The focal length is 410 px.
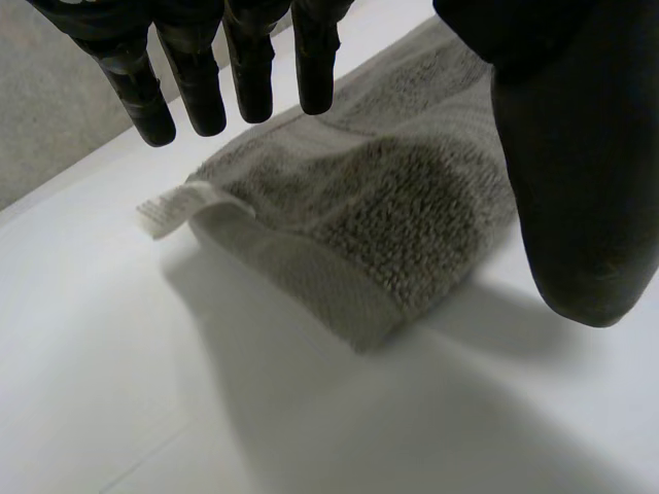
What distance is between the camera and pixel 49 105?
1.696 ft

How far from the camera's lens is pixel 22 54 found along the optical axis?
0.485m

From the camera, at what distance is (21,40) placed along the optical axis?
1.576ft

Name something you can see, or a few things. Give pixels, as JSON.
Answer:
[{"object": "white label", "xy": [168, 209]}]

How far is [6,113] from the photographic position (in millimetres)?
500

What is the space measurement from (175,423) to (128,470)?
0.020m

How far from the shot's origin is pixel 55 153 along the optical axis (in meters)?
0.541

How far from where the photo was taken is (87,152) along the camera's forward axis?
55.8 centimetres

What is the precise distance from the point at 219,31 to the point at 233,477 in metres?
0.613

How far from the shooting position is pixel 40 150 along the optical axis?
20.94 inches

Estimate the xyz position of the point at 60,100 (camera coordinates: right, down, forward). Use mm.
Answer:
(-351, -195, 520)

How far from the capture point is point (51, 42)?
0.494 metres

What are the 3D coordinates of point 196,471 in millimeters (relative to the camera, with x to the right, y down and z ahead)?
(-41, 67, 122)
